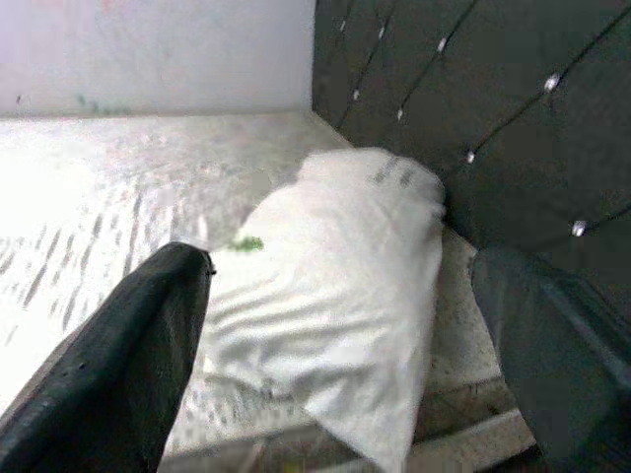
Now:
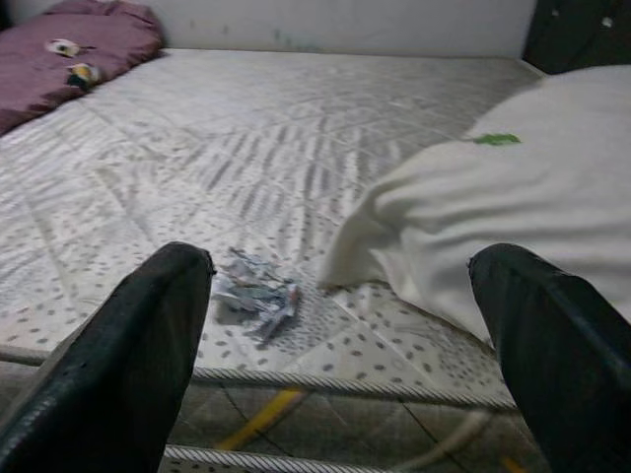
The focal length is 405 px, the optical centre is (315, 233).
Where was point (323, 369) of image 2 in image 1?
hidden
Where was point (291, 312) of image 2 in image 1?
hidden
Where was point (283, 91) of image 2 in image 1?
[95, 170]
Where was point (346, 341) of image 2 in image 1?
hidden
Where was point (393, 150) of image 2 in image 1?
[202, 226]
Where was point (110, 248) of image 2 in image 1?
out of view
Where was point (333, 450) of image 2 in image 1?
out of view
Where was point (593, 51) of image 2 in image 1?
[351, 114]
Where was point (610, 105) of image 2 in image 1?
[321, 208]
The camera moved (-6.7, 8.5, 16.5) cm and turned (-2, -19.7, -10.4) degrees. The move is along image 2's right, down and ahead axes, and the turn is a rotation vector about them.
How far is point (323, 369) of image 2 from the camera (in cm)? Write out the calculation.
In image 1: hidden, so can't triangulate
Estimated depth: about 32.5 cm
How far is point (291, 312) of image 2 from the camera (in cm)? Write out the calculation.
In image 1: hidden, so can't triangulate
Estimated depth: about 36.5 cm
